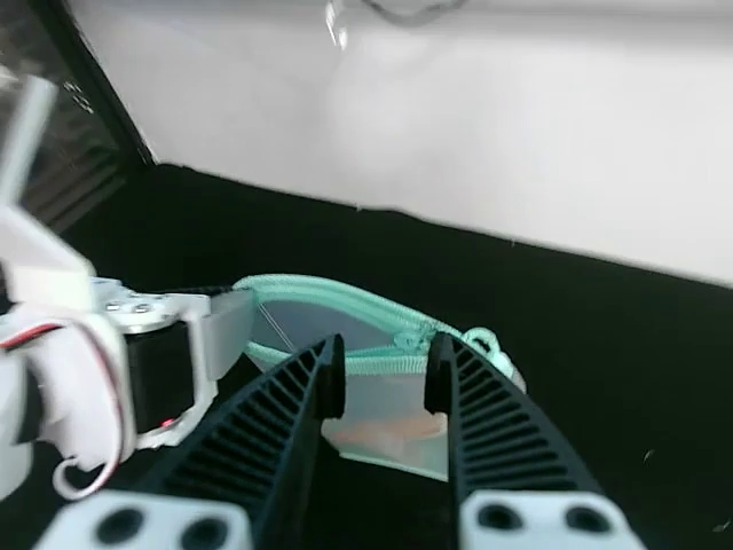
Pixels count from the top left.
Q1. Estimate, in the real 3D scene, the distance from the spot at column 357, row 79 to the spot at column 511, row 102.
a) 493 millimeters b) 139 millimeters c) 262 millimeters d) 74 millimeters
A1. b)

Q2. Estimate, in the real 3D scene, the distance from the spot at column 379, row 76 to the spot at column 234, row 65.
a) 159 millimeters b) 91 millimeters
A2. a)

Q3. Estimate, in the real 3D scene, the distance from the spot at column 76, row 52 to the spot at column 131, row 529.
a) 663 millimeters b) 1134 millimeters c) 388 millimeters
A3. a)

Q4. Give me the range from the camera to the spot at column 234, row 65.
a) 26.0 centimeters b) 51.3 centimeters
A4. b)

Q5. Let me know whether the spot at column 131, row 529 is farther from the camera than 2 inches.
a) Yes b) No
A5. a)

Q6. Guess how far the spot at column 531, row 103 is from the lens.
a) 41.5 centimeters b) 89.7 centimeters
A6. a)

